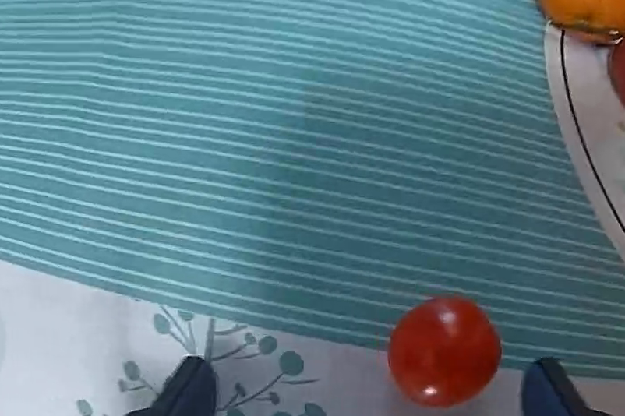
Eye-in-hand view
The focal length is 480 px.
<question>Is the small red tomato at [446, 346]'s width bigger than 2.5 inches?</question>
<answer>no</answer>
